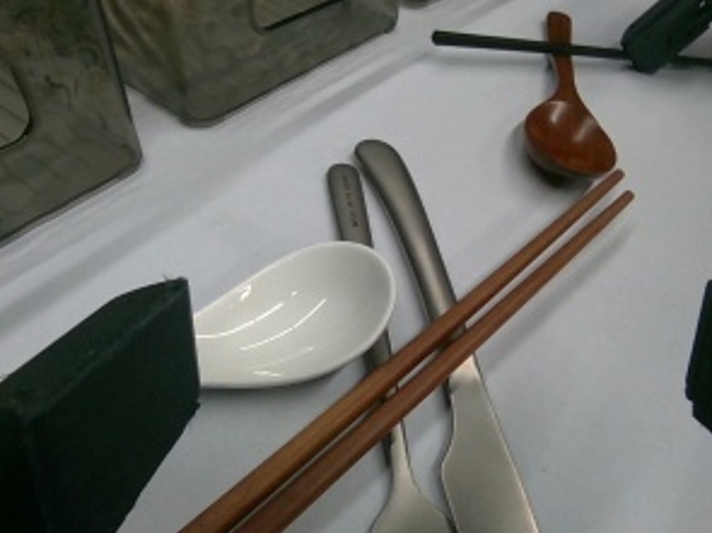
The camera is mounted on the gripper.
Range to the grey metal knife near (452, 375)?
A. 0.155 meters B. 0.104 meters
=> A
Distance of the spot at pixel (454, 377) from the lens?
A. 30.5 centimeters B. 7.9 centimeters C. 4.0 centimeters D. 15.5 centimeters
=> D
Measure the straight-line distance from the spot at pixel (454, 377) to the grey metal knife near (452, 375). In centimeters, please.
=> 0.1 centimeters
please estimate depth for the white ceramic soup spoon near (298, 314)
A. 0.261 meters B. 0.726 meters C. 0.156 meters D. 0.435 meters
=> C
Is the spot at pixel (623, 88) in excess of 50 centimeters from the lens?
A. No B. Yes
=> A
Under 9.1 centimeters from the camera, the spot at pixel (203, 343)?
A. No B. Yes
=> A
